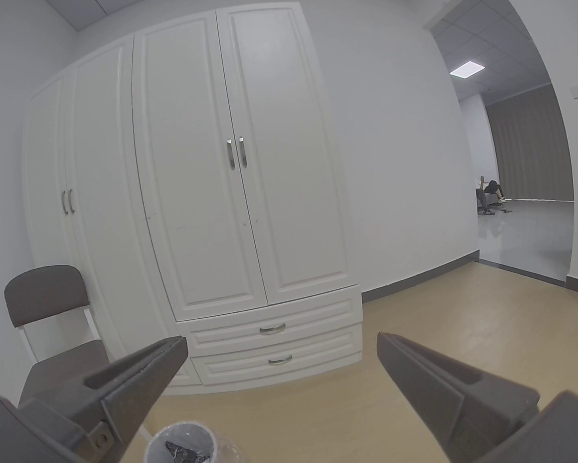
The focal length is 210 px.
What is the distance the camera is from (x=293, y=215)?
77.5cm

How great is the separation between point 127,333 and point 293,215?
3.013 ft

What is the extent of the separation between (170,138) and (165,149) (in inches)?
1.84

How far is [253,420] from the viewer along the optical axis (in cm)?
66.2

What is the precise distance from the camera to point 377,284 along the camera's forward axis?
1485mm

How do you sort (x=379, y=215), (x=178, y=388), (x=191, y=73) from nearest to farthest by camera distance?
(x=191, y=73)
(x=178, y=388)
(x=379, y=215)

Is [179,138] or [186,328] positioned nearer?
[179,138]

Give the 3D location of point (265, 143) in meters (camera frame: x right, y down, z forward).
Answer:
(-0.085, -0.326, 0.728)

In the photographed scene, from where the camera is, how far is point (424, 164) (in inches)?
56.04

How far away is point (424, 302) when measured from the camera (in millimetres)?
1281

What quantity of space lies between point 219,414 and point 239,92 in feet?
4.437

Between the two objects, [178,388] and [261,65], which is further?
[178,388]

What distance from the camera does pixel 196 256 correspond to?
737mm

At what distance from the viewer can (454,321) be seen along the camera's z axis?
990 mm

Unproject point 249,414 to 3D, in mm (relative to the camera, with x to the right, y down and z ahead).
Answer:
(-163, 789, 693)

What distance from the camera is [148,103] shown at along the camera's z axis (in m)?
0.633

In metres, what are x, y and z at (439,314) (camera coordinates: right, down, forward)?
(0.974, 0.525, 1.108)

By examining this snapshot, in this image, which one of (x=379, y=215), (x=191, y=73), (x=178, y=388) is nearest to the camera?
(x=191, y=73)

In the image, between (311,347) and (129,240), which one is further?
(311,347)

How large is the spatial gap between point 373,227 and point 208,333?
122.8 cm

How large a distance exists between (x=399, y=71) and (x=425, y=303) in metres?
1.804

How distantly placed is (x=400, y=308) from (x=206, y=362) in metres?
1.262

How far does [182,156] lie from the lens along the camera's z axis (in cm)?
68.5
